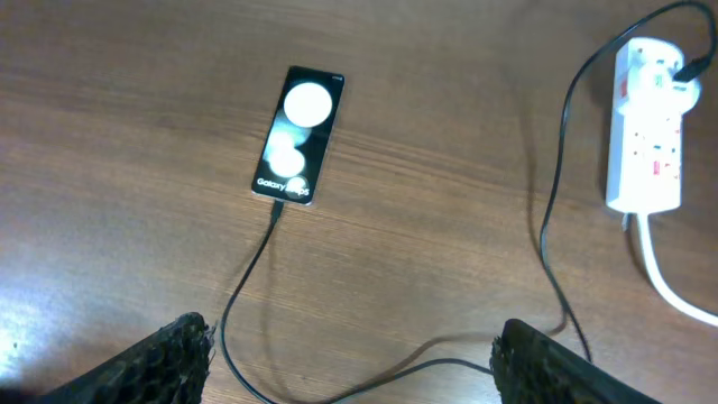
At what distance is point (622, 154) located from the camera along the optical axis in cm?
39.2

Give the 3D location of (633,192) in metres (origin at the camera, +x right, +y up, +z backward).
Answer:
(0.293, 0.009, -0.381)

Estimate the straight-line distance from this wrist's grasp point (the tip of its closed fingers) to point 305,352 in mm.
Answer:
304

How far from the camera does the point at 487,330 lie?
0.373 metres

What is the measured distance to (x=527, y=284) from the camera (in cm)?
38.3

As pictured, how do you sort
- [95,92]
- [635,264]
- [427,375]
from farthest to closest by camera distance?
[95,92]
[635,264]
[427,375]

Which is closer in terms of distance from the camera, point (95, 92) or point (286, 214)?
point (286, 214)

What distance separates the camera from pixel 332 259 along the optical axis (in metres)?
0.392

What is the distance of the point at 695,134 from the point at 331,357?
488mm

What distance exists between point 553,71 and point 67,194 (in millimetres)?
596

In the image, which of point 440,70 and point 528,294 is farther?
point 440,70

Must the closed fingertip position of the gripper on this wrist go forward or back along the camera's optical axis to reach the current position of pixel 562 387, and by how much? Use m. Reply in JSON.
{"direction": "back", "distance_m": 0.028}

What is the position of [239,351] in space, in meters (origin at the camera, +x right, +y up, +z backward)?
(-0.119, -0.154, -0.370)

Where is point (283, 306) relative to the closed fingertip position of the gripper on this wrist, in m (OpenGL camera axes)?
(-0.076, -0.076, -0.286)

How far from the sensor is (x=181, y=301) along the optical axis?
1.257ft

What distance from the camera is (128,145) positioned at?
1.407 feet

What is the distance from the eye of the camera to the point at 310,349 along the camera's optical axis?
370mm

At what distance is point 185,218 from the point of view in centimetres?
40.5

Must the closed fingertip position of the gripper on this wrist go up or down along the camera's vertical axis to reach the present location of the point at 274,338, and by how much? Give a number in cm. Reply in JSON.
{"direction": "down", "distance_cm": 10.6}

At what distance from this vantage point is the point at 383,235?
398 millimetres

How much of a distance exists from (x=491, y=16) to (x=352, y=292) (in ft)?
1.277

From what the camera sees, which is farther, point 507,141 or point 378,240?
point 507,141

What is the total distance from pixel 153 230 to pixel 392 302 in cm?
27.4

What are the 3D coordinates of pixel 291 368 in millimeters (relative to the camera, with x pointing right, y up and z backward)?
(-65, -169, -366)

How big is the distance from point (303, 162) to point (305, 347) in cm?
19.9

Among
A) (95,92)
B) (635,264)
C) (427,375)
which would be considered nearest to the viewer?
(427,375)

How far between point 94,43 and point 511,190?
0.549 metres
